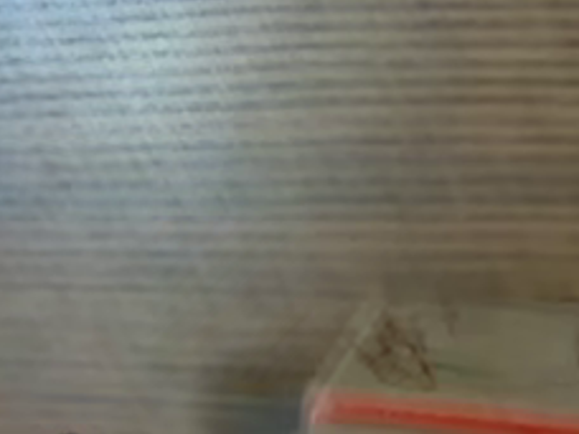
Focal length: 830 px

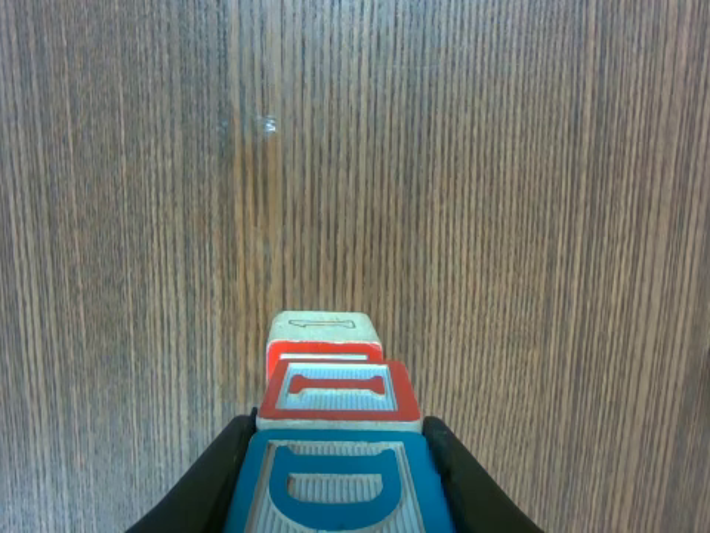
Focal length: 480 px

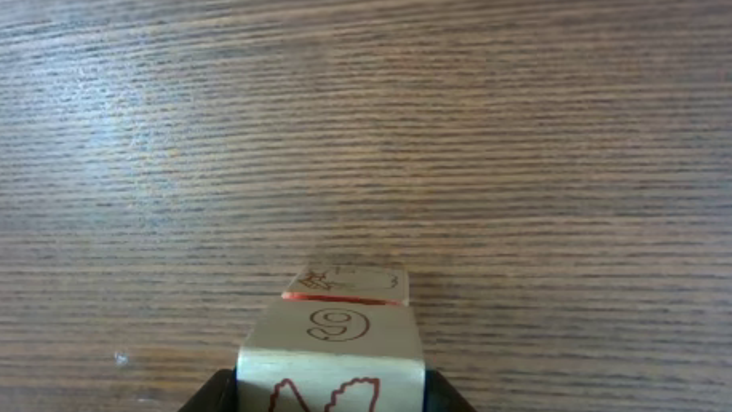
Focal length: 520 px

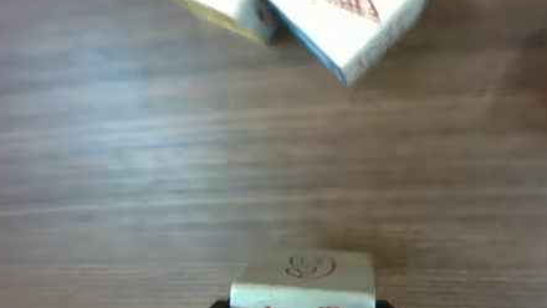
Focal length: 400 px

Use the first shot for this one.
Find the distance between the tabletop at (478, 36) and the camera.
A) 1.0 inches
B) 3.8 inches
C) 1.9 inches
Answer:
B
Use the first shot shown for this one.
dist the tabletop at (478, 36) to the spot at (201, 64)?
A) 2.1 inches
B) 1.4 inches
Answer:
B
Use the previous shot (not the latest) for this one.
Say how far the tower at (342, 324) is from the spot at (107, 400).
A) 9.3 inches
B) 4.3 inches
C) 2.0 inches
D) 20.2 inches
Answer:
B
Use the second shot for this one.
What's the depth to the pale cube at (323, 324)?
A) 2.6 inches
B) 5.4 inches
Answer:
B
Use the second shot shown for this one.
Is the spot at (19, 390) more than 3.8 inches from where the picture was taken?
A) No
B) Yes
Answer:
B
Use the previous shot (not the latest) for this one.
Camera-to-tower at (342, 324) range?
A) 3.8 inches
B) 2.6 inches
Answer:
A
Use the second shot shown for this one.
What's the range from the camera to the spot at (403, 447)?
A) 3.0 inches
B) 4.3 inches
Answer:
A
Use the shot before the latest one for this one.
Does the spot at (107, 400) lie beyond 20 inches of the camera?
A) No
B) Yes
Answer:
A
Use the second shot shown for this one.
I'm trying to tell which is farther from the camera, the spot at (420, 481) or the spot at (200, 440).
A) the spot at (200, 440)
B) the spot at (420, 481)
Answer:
A
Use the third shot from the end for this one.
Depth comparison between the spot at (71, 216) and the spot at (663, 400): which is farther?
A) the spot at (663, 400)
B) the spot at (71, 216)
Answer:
A
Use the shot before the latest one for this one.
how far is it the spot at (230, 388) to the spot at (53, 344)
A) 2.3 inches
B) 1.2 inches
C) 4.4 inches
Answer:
C
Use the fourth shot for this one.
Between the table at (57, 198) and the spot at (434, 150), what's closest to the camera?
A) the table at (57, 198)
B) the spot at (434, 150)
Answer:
B
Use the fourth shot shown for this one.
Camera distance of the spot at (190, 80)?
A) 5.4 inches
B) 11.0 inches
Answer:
A
